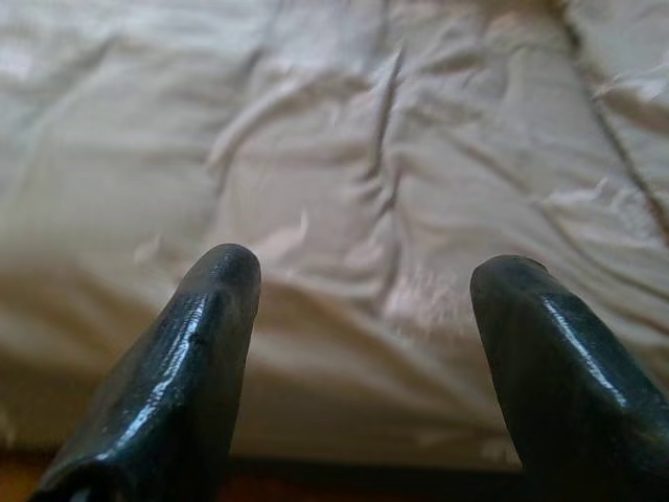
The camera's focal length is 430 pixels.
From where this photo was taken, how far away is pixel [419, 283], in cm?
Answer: About 30.7 centimetres
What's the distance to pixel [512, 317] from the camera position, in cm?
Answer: About 8.3 centimetres
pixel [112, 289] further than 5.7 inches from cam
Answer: Yes
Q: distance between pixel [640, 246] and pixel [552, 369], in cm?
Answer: About 36.5 centimetres
